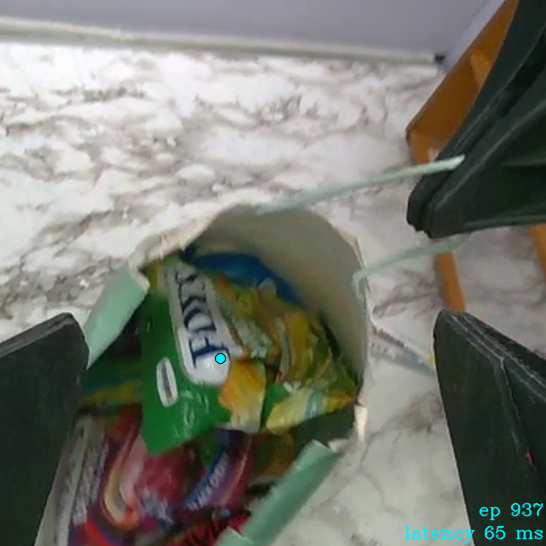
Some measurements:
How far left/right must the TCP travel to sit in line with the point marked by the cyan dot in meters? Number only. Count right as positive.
-0.027
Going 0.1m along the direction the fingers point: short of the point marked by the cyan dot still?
no
